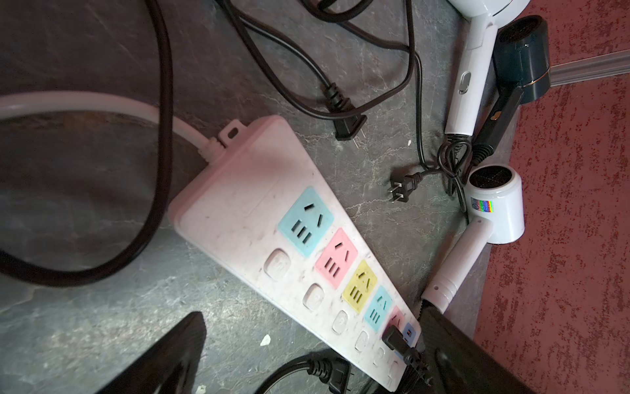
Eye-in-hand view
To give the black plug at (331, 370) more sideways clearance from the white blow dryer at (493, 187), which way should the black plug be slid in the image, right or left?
left

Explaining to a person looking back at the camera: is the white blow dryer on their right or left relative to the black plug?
left

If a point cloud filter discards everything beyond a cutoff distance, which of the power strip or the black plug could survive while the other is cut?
the power strip

